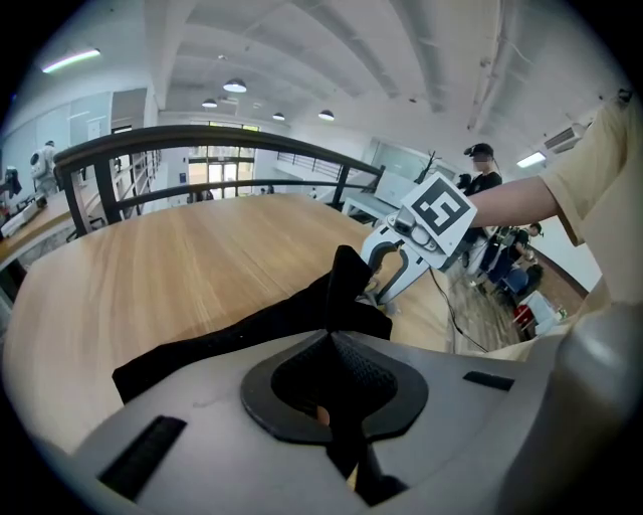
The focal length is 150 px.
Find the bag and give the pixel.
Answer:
[241, 331]

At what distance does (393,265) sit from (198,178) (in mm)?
7702

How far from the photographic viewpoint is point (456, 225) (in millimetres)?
143

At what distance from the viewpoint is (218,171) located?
5.419 meters

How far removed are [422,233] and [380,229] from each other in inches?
2.57

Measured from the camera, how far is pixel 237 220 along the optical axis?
0.401m

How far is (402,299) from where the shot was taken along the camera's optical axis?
0.322 meters

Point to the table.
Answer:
(170, 263)

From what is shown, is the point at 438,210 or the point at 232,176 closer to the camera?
the point at 438,210

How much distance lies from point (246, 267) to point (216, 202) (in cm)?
36.5

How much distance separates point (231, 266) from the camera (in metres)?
0.268

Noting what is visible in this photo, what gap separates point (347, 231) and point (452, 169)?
18.402ft

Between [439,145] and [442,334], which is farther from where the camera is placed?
[439,145]

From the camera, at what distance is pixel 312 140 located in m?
5.338

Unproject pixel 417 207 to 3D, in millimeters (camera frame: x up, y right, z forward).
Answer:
(61, 117, 171)

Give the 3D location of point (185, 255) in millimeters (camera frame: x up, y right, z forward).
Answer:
(-1, -286, 246)

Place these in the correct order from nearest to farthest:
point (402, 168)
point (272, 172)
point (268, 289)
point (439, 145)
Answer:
point (268, 289), point (439, 145), point (402, 168), point (272, 172)

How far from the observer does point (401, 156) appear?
15.284ft

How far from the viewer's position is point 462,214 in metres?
0.137
